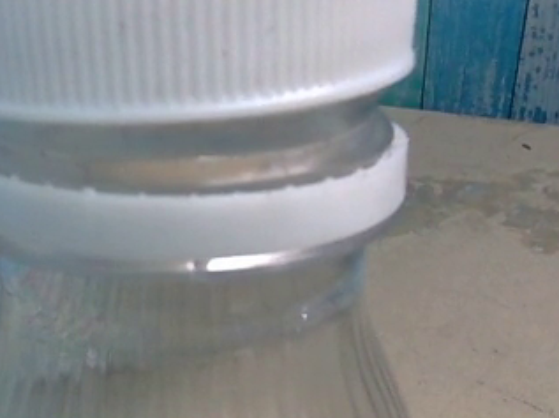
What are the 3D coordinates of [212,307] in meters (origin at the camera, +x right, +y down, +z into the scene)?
(-0.006, 0.009, 0.063)

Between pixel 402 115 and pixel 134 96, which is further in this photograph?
pixel 402 115

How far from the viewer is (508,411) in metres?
0.30

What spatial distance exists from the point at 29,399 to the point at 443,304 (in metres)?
0.33

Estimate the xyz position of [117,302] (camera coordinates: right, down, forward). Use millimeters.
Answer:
(-15, 9, 62)

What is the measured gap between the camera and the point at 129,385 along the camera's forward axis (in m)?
0.06

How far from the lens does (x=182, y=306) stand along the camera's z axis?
6.3 centimetres

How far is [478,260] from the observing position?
16.39 inches

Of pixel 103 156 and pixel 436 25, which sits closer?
pixel 103 156

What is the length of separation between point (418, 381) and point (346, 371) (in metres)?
0.26

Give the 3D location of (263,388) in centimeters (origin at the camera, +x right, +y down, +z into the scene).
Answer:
(-0.2, 1.7, 6.6)

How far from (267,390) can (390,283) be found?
1.089 ft

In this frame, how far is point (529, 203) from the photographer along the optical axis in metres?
0.48

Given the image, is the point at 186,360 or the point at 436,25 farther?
the point at 436,25

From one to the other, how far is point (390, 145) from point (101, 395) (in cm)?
3.6

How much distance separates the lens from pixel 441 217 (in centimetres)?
46.2

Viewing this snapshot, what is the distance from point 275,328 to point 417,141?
530 millimetres

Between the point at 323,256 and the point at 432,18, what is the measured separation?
655mm

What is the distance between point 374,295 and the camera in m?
0.38

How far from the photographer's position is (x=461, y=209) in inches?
18.70

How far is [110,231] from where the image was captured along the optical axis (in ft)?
0.19
